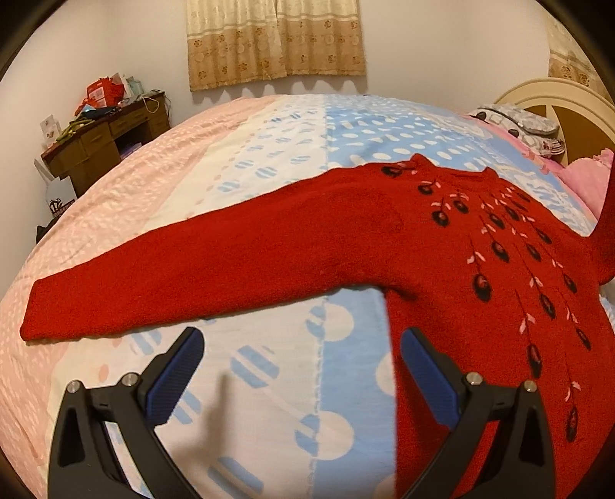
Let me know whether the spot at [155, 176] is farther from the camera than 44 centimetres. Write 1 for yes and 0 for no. 0
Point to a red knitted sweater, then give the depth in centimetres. [442, 245], 18.1 centimetres
